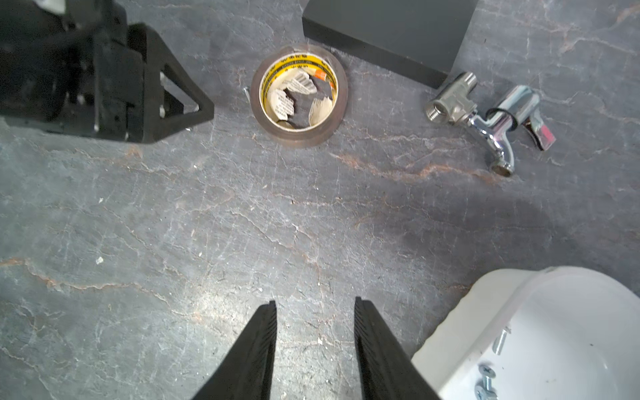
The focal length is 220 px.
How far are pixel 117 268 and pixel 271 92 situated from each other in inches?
9.08

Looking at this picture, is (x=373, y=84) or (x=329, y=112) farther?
(x=373, y=84)

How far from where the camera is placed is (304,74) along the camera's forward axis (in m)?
0.243

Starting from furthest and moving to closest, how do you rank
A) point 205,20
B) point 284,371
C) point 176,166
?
point 205,20 > point 176,166 > point 284,371

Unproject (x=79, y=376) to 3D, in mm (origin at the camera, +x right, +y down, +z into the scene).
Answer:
(-224, 163, 213)

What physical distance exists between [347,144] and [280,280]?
14.5cm

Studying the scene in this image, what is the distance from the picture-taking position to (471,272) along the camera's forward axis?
212 millimetres

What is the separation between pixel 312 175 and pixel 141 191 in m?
0.184

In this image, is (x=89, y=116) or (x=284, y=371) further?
(x=284, y=371)

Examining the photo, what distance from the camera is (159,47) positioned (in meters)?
0.152

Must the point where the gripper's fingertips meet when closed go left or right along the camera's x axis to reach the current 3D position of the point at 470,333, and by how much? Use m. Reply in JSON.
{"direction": "right", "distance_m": 0.107}

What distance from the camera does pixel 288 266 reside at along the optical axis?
0.724 feet

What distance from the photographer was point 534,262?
0.211 metres

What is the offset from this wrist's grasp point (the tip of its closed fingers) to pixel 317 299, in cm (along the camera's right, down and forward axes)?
(0.2, 4.4, 12.0)

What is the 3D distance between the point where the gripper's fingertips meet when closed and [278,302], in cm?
13.5

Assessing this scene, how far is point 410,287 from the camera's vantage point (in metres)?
0.212

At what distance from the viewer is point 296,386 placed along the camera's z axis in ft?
0.671

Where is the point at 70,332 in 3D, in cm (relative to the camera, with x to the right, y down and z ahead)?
(-24.0, 12.8, 22.0)

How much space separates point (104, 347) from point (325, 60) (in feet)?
1.119

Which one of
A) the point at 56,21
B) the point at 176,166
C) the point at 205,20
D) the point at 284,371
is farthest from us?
the point at 205,20

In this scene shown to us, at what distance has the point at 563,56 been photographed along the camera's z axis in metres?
0.243

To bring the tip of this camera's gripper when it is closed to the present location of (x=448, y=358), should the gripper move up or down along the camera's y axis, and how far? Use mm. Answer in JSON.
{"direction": "down", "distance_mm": 58}

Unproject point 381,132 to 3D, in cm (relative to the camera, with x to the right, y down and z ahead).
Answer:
(7.0, -6.0, 23.7)

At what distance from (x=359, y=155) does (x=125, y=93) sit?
189mm

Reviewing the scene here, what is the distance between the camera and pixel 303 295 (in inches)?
8.51

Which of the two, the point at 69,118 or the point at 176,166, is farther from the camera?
the point at 176,166

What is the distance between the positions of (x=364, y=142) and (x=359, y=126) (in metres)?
0.018
